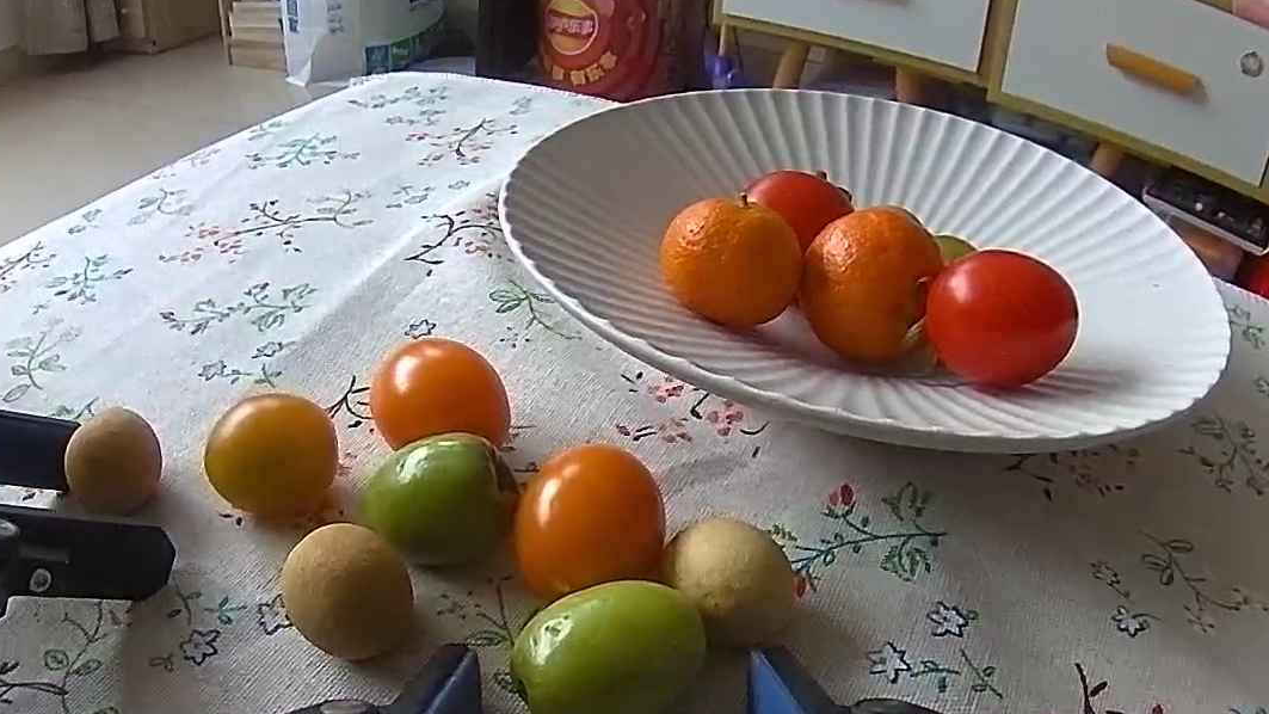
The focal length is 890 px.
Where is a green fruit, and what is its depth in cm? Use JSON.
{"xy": [609, 658], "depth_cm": 14.4}
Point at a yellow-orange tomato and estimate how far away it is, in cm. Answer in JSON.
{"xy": [590, 518], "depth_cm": 16.7}
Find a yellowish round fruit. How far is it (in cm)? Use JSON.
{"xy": [344, 583], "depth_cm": 15.6}
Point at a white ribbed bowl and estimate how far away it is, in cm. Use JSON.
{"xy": [590, 201], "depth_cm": 25.2}
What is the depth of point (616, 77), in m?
1.28
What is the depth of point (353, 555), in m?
0.16
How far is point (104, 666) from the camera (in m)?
0.16
